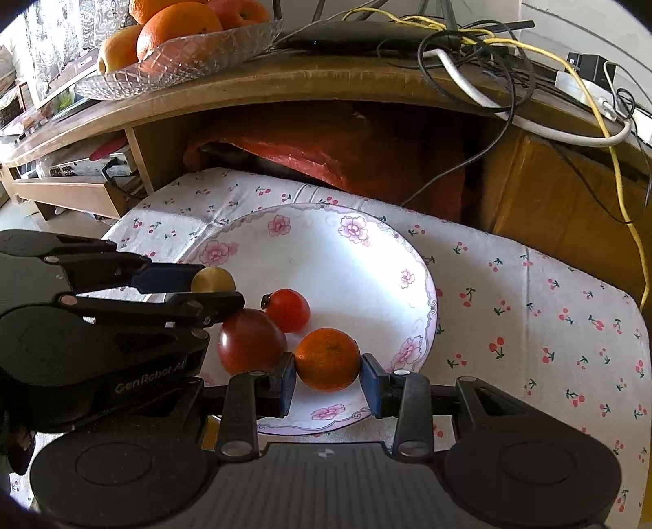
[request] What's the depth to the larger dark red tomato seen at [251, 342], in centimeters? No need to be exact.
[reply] 15 centimetres
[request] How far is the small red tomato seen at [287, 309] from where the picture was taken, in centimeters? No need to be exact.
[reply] 19 centimetres
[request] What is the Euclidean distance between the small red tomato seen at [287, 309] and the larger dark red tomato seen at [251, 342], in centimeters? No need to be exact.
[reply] 4 centimetres
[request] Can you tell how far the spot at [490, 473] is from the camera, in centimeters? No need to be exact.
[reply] 4 centimetres
